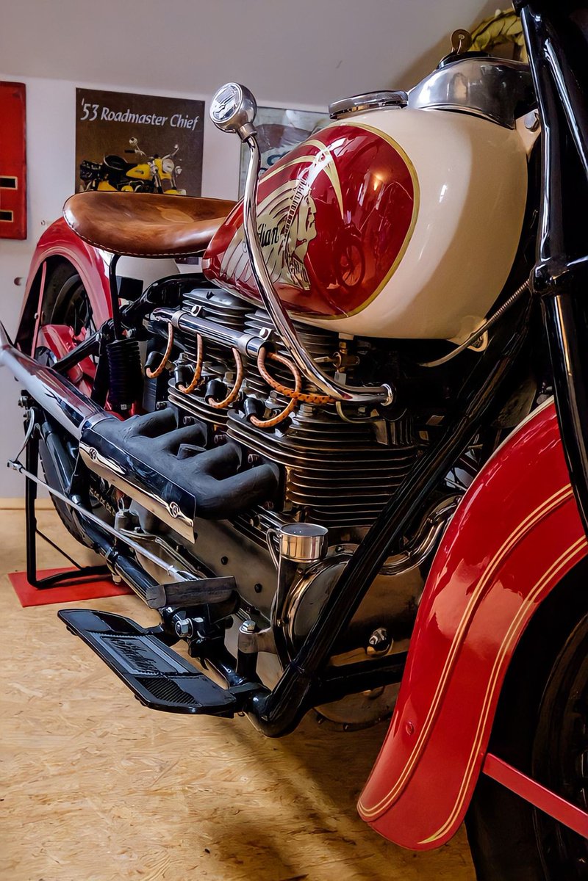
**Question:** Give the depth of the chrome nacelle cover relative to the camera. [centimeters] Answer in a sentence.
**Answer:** The z-distance from the camera to the chrome nacelle cover is 134 centimeters.

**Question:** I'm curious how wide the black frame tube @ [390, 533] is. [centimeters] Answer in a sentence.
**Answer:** From the image, the width of the black frame tube @ [390, 533] is estimated at 3 centimeters.

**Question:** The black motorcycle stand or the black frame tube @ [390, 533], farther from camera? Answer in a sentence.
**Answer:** Between the black motorcycle stand and the black frame tube @ [390, 533], the more distant from the lens is the black motorcycle stand.

